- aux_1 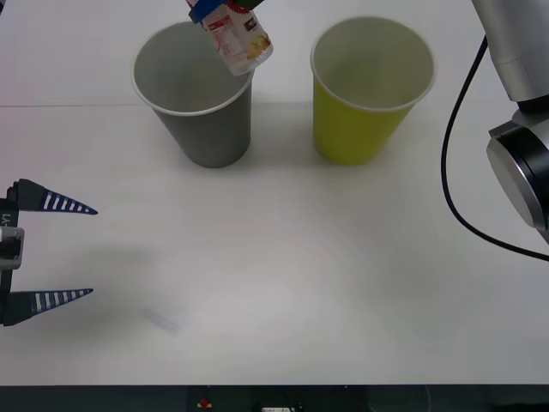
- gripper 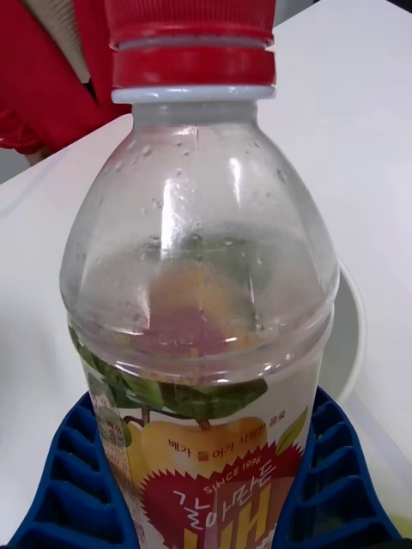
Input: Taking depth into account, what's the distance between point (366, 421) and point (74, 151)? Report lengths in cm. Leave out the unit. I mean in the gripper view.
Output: 72.4
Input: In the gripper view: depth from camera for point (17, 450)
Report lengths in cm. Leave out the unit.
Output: 48.8
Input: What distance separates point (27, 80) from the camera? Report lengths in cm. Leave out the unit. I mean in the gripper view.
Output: 61.9
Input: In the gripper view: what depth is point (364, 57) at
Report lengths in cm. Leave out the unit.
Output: 69.1
